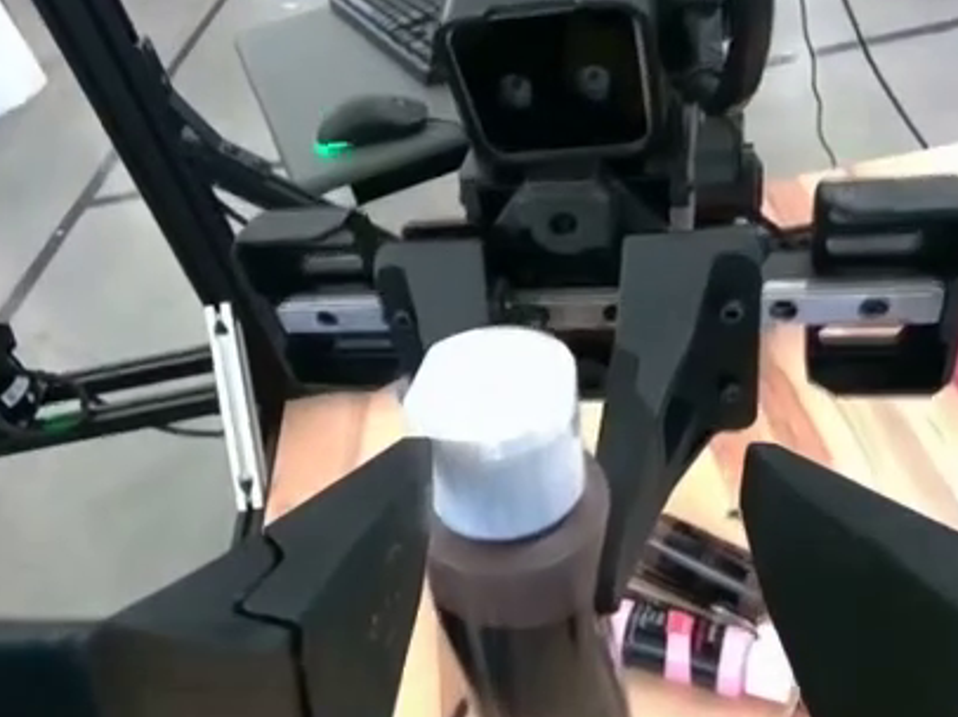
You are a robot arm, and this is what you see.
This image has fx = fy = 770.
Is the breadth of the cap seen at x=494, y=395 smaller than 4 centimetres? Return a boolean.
True

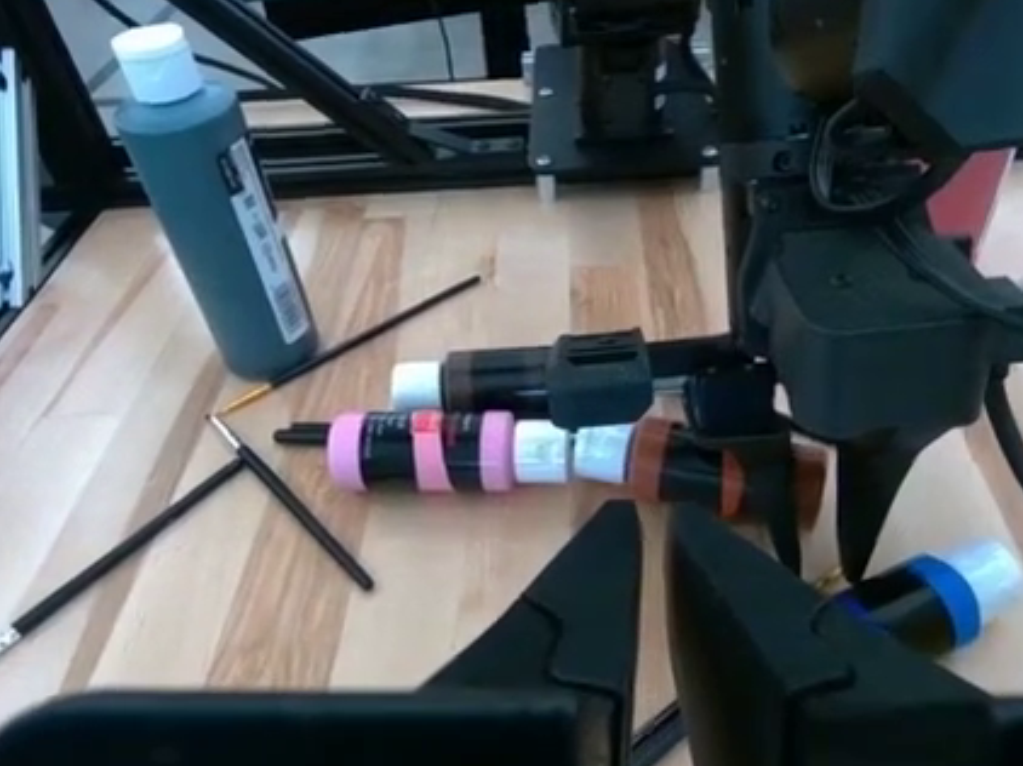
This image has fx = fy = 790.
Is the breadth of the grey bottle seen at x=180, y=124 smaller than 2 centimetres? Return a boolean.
False

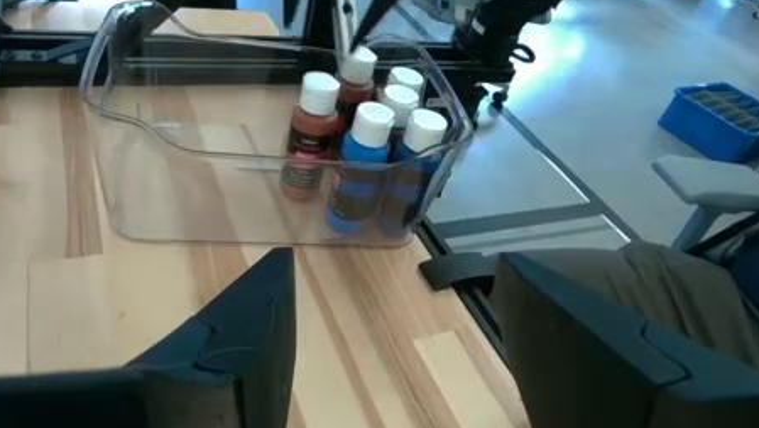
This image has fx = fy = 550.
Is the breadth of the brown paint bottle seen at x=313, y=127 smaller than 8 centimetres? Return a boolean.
True

